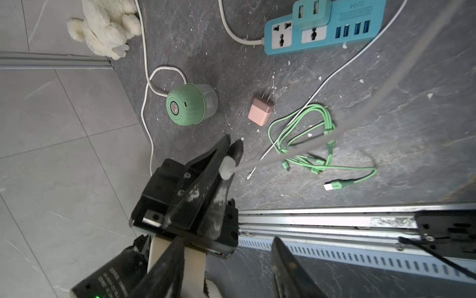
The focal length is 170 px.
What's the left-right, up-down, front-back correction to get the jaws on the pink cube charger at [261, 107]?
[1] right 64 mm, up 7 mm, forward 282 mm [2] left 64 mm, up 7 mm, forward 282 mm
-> [1]
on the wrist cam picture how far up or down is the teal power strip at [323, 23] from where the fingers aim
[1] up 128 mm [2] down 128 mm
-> [1]
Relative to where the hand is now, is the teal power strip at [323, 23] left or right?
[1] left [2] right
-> [2]
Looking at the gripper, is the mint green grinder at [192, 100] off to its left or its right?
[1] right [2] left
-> [2]
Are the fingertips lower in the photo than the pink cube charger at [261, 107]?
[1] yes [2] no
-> [1]
